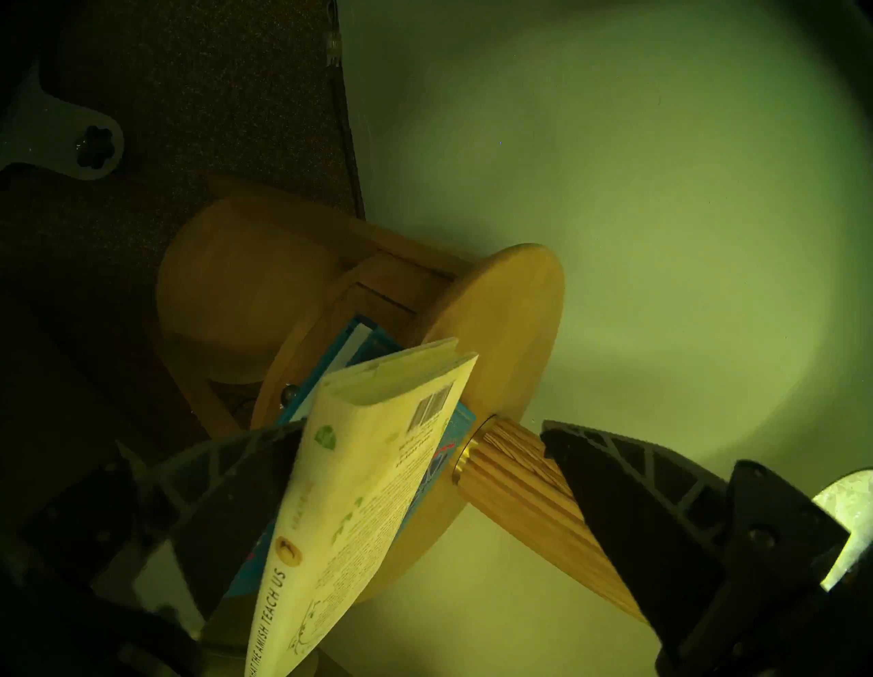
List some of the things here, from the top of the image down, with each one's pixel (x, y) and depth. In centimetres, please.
1. blue book: [362, 340]; 15.0 cm
2. ribbed wooden lamp base: [504, 472]; 36.7 cm

